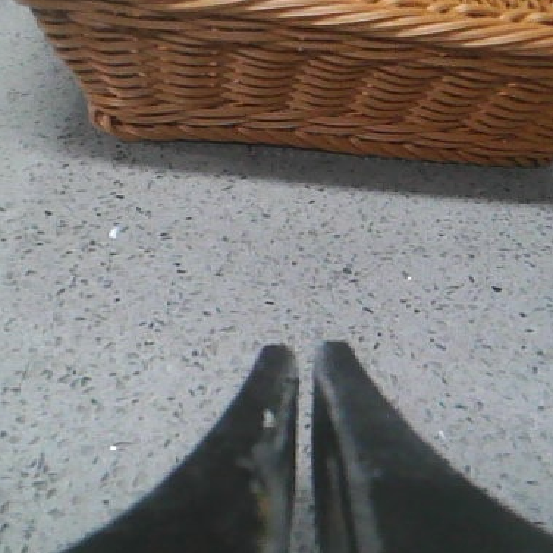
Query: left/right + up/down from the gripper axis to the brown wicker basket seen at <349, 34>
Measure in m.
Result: 0.015 meters to the right / 0.051 meters up
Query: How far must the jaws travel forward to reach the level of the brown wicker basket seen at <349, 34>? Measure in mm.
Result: 111 millimeters
